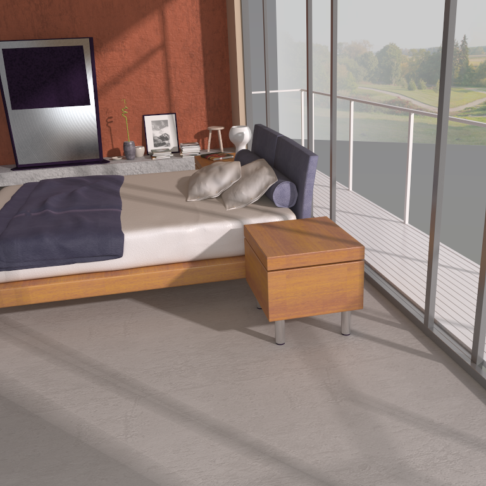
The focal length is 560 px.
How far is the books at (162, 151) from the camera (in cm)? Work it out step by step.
Endpoints: (150, 151), (170, 151)
Real size ~ 27.7 cm
Apparent size = 170 - 150 = 20 px
Depth = focal length * real size / apparent size = 560 * 27.7 / 20 = 775.6 cm
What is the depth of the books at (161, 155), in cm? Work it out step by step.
Endpoints: (150, 157), (172, 154)
Real size ~ 30.3 cm
Apparent size = sqrt((172 - 150)**2 + (157 - 154)**2) = 22 px
Depth = focal length * real size / apparent size = 560 * 30.3 / 22 = 771.3 cm
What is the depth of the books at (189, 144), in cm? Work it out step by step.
Endpoints: (179, 145), (199, 144)
Real size ~ 28.1 cm
Apparent size = sqrt((199 - 179)**2 + (145 - 144)**2) = 20 px
Depth = focal length * real size / apparent size = 560 * 28.1 / 20 = 786.8 cm
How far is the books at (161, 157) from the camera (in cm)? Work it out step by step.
Endpoints: (151, 158), (171, 156)
Real size ~ 26.8 cm
Apparent size = sqrt((171 - 151)**2 + (158 - 156)**2) = 20 px
Depth = focal length * real size / apparent size = 560 * 26.8 / 20 = 750.4 cm
